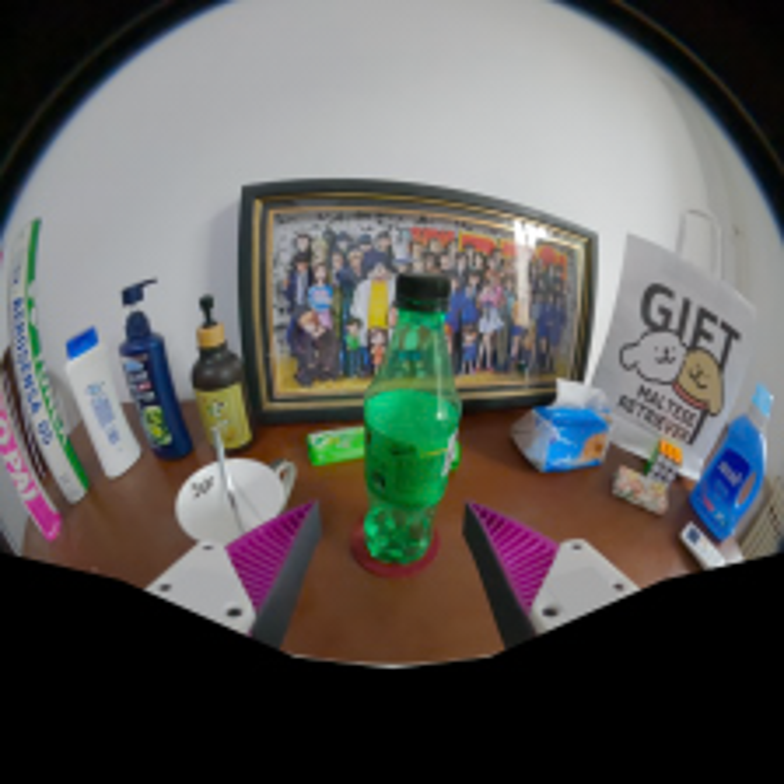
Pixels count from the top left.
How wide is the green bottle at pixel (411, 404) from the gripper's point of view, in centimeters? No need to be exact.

6 centimeters

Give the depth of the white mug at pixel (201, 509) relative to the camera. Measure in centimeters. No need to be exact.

21 centimeters

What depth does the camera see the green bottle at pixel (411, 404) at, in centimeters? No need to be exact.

17 centimeters

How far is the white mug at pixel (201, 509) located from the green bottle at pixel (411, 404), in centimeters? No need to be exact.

20 centimeters

